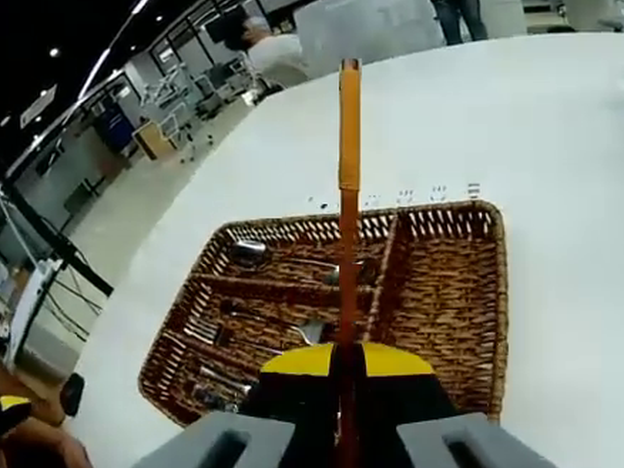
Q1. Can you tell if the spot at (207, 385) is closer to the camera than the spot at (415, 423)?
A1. no

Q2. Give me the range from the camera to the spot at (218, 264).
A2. 0.40 metres

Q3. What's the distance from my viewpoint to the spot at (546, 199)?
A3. 0.25 metres

